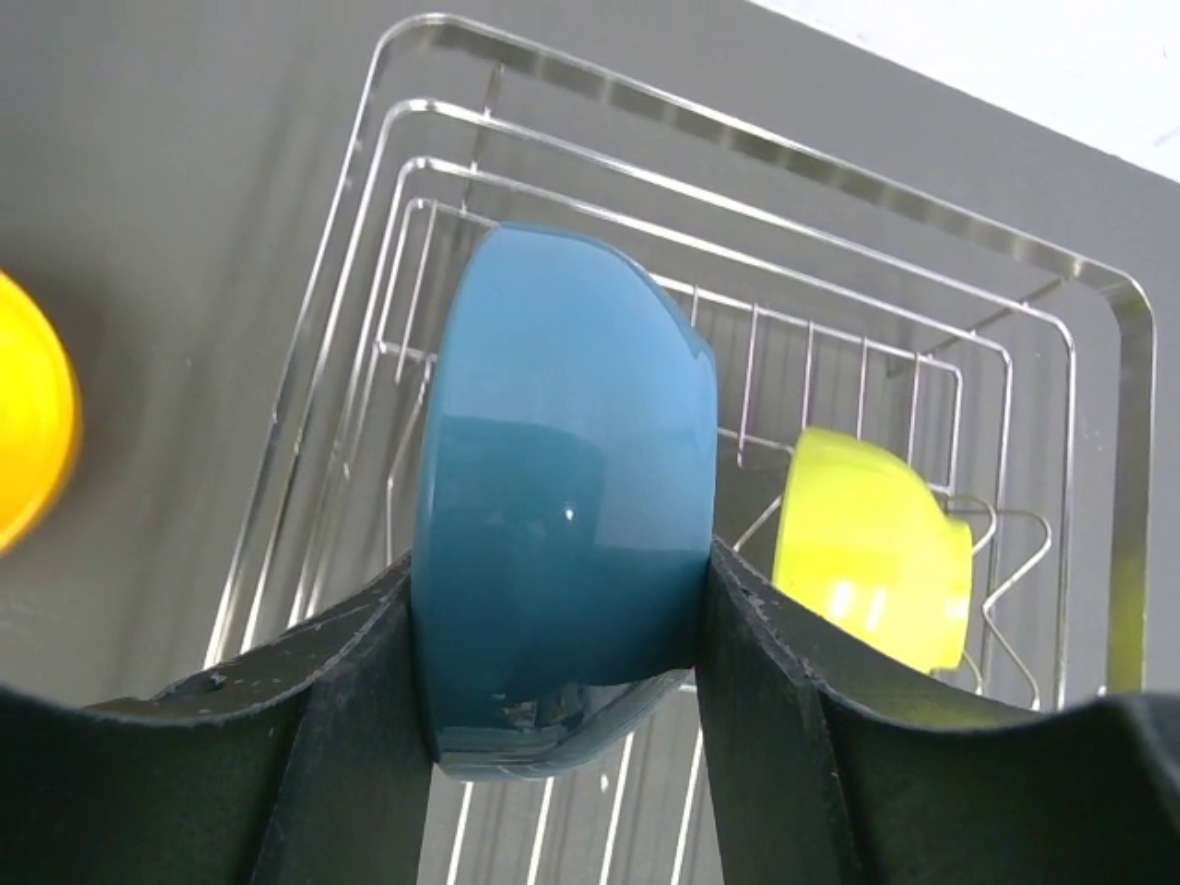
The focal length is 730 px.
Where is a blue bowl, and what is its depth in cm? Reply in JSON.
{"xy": [563, 530], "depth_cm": 10.8}
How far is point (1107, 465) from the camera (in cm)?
41.6
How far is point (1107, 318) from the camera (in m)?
0.433
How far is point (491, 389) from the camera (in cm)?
10.6
